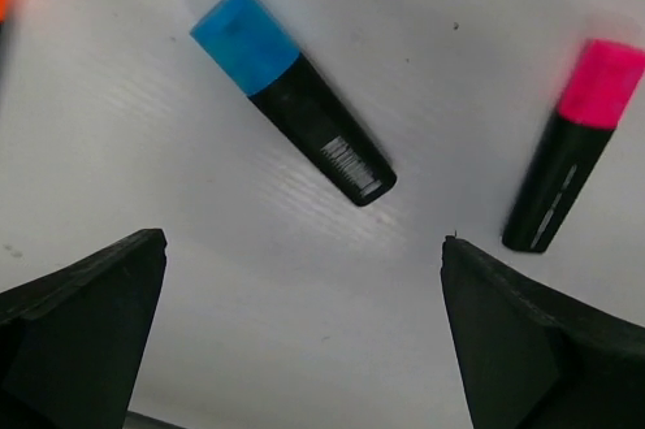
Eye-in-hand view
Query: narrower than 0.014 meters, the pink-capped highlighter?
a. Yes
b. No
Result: b
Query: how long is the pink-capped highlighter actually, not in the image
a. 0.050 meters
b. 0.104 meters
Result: b
